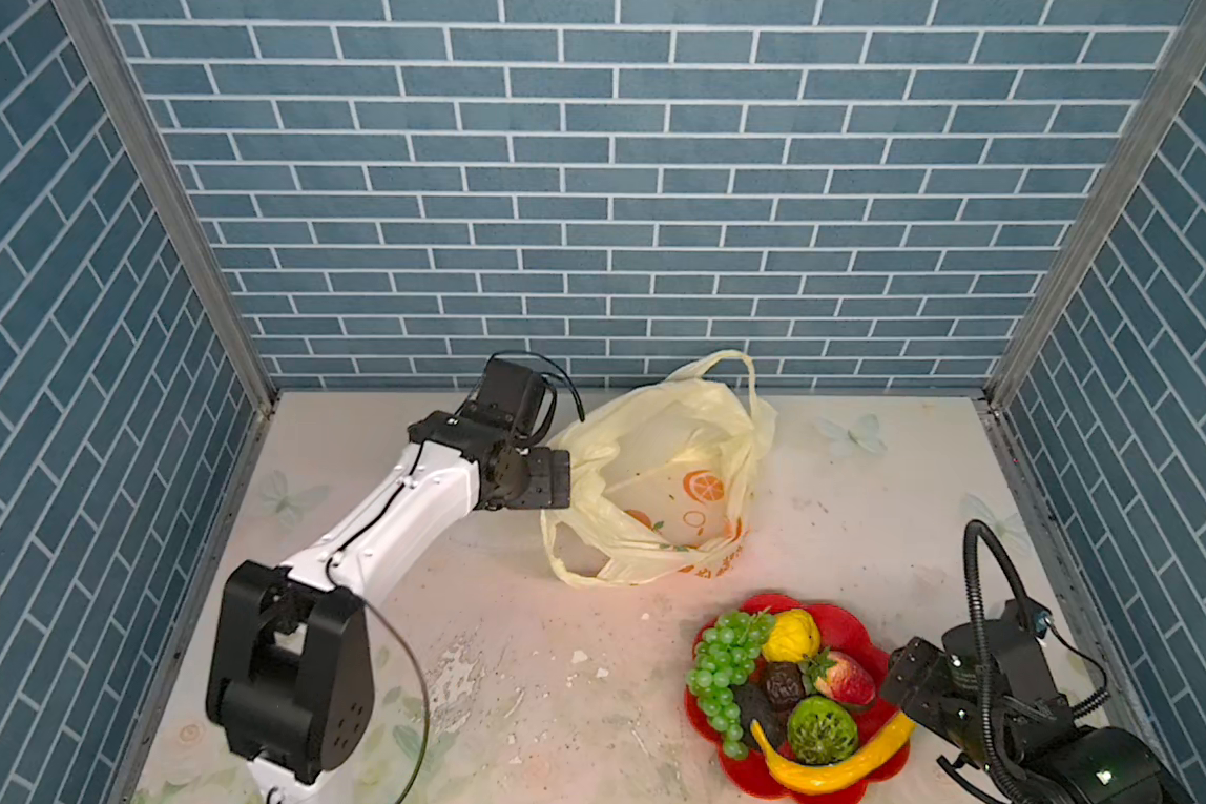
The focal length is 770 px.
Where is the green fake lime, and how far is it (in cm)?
(823, 729), 82.1 cm
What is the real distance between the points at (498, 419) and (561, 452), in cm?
15.7
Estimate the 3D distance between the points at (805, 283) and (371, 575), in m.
0.812
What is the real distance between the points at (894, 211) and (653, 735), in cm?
73.8
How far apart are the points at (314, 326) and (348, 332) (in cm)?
4.9
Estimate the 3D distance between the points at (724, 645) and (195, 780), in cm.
60.3
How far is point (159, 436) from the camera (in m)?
0.988
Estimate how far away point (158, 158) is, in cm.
94.1
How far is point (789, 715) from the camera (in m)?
0.851
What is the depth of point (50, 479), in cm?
79.1
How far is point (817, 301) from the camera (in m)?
1.135
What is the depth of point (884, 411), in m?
1.237
